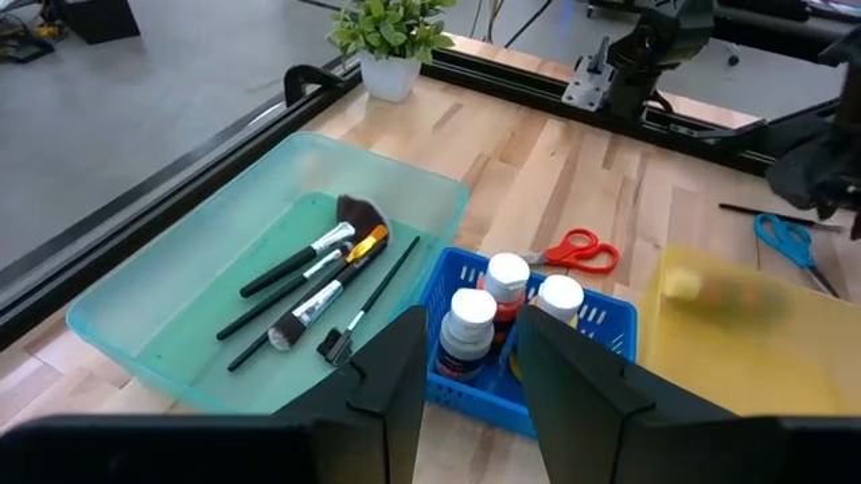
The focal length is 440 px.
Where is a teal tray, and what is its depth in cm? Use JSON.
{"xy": [151, 315], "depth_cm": 33.0}
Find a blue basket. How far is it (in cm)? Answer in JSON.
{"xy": [489, 398], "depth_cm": 26.6}
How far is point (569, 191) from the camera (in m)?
0.510
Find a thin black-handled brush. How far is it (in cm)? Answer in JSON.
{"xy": [337, 347], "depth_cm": 33.4}
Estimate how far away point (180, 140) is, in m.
1.942
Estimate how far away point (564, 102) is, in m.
0.616
